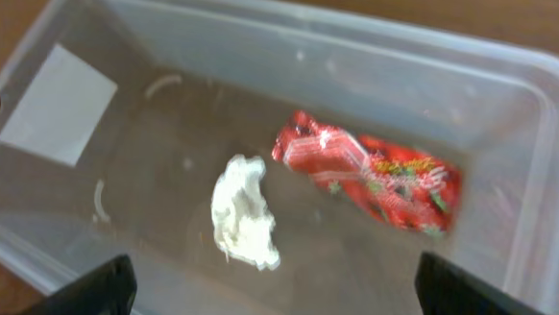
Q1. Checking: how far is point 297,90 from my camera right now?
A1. 259 mm

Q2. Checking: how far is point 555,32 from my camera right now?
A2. 236 mm

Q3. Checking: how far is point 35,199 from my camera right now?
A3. 248 mm

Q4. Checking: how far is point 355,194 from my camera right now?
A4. 220 mm

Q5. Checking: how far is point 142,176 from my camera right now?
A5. 280 mm

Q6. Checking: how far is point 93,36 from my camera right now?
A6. 253 mm

